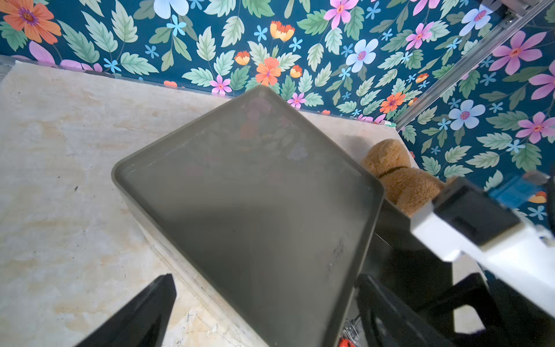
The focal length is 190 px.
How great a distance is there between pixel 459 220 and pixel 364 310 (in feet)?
0.27

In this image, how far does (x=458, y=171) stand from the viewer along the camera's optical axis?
2.080ft

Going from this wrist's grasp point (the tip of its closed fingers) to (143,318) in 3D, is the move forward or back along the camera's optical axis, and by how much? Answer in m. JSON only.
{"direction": "back", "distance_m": 0.028}

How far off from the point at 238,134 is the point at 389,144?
1.432ft

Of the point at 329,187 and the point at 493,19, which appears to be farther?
the point at 493,19

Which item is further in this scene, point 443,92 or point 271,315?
point 443,92

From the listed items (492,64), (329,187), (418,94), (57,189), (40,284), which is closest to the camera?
(329,187)

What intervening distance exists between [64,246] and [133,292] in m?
0.12

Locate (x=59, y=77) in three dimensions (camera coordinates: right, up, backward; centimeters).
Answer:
(-44.7, 19.6, -41.2)

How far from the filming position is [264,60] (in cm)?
51.9

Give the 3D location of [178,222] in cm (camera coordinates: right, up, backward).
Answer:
(-6.7, -3.3, -14.5)

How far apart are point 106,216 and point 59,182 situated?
0.311 ft

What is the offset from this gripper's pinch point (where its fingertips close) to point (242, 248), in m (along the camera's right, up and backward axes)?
(-0.021, -0.003, -0.055)

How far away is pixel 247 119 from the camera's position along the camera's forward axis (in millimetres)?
221

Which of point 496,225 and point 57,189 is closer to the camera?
point 496,225

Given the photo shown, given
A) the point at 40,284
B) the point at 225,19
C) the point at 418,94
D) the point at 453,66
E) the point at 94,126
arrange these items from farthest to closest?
the point at 418,94 > the point at 453,66 > the point at 225,19 > the point at 94,126 > the point at 40,284

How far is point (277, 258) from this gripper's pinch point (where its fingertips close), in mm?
62

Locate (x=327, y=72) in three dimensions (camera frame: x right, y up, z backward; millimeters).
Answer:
(178, 287, -580)

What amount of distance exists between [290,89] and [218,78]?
219 mm

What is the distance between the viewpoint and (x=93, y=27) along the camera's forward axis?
1.323 feet

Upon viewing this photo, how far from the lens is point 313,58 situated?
0.54 m

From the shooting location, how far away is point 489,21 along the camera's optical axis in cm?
53.5

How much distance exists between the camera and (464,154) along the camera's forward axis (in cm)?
62.1

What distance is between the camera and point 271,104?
9.73 inches

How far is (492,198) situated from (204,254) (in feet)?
0.61

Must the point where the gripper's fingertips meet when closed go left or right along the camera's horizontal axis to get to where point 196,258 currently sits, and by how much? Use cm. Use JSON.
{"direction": "left", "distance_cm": 5.1}

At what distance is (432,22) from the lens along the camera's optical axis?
0.51m
